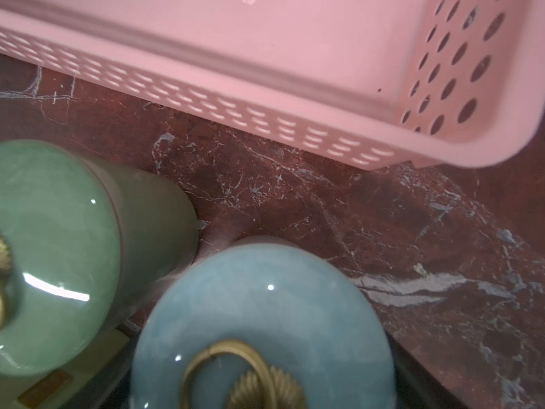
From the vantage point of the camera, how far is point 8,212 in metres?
0.070

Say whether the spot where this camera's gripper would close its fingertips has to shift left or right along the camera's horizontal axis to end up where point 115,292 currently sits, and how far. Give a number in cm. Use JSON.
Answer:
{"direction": "left", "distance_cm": 5.0}

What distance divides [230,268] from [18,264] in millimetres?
68

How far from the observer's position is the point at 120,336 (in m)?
0.157

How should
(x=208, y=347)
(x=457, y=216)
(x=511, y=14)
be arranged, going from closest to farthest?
(x=208, y=347) → (x=511, y=14) → (x=457, y=216)

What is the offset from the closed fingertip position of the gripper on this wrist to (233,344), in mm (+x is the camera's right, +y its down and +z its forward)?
(-5, -16, -36)

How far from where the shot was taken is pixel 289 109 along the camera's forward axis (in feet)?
0.249

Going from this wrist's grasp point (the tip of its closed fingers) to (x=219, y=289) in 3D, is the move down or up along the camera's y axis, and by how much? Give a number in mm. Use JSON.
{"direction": "up", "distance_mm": 27}

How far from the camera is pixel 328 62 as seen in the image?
6.13 inches

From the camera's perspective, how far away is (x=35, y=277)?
2.76 inches

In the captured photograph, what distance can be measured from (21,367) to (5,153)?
0.070m

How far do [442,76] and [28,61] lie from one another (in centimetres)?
27.5

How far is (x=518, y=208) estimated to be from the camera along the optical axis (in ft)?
0.500

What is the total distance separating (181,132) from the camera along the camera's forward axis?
0.162 metres

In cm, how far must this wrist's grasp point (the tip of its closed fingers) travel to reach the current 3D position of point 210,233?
8.2

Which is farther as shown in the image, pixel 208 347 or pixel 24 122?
pixel 24 122

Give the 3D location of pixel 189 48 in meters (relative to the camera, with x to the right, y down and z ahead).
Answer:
(-0.060, -0.105, 0.160)

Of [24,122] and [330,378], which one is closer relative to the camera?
[330,378]

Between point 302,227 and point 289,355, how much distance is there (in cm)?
10.0

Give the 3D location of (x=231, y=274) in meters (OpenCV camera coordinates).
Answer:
(-0.012, 0.019, 0.067)

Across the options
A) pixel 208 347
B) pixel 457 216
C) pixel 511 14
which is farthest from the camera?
pixel 457 216

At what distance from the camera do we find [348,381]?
2.53 inches

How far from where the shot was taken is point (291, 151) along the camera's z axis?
159 millimetres

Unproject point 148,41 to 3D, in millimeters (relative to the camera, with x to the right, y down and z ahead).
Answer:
(-91, -112, 162)

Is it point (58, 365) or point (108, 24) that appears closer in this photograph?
point (58, 365)

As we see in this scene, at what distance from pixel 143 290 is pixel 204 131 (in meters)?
0.105

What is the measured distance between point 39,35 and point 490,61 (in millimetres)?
163
